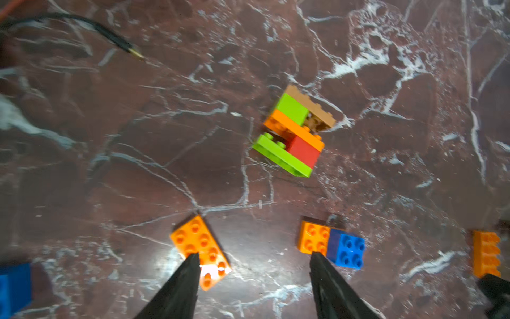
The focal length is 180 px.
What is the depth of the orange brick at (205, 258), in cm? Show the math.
True size: about 6.4 cm
Edges: (184, 224), (219, 280)
Size in pixels = sqrt((219 - 184)^2 + (280 - 224)^2) = 66 px
Distance = focal length * true size / size in pixels = 180 * 6.4 / 66 = 17.5 cm
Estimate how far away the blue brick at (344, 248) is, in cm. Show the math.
True size: about 3.8 cm
Edges: (328, 246), (363, 252)
Size in pixels = sqrt((363 - 328)^2 + (252 - 246)^2) = 36 px
Distance = focal length * true size / size in pixels = 180 * 3.8 / 36 = 19.0 cm
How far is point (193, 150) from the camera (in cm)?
18.9
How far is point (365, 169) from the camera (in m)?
0.239
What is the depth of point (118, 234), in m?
0.170
